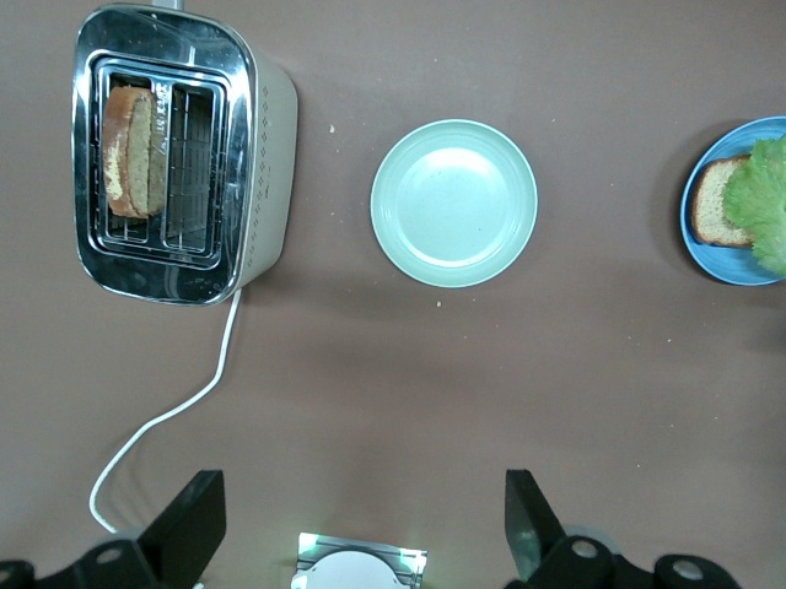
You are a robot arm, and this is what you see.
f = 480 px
Would the plate located at (455, 190) make it through a 10 centimetres-wide passage? (Y/N) N
The slice located at (714, 230) — depth? 57.4 centimetres
Which one is deeper in the image, the plate located at (455, 190) or the toaster located at (225, 109)? the plate
distance the toaster located at (225, 109) and the slice located at (714, 230) 56.3 centimetres
